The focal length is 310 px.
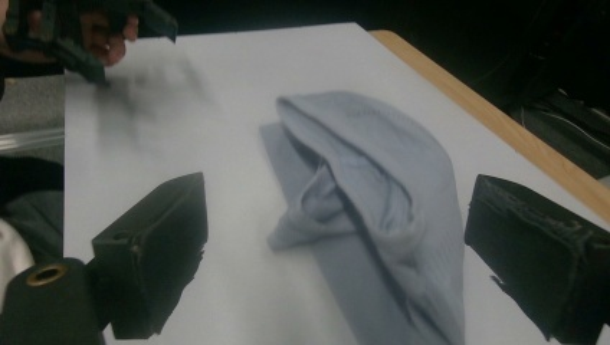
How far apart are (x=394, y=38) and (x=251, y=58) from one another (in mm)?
341

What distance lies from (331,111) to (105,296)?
26.5 centimetres

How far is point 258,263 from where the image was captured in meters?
0.259

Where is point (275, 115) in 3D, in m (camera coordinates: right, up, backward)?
(-0.037, 0.071, -0.396)

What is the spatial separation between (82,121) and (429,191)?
0.367 m

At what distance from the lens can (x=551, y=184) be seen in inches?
14.60

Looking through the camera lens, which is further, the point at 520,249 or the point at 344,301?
the point at 344,301

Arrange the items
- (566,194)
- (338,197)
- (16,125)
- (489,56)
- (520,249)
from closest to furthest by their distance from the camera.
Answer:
1. (520,249)
2. (338,197)
3. (566,194)
4. (16,125)
5. (489,56)

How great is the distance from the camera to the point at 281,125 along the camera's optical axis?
0.372 m

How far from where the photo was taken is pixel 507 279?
0.254 ft

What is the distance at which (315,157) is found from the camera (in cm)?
34.3

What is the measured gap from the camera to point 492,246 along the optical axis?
0.081m

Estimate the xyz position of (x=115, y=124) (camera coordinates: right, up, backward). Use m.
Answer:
(-0.212, 0.054, -0.350)

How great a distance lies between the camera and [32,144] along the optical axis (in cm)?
104.3

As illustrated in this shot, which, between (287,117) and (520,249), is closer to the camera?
(520,249)

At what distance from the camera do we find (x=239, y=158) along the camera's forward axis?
338mm

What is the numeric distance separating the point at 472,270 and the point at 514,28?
1.394m
